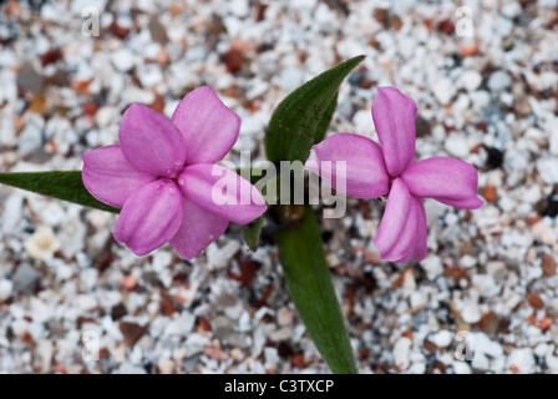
**Roughly how long would you say the pink flower petal located at x=395, y=127 is? Use mm.**
13 mm

**Range to the pink flower located at x=172, y=176? Use mm.**
129 mm

**For a 10 mm opening, is the pink flower located at x=172, y=176 narrow enough? Write 1 for yes and 0 for no.**
0

**Not the length, the width: how wide is the green leaf located at x=315, y=291? Use mm.**
7 mm

**What's the depth to the pink flower petal located at x=395, y=127? Use mm.**
130 mm

**What's the range from the camera to the green leaf located at x=315, y=291? Use mm.**
155 mm

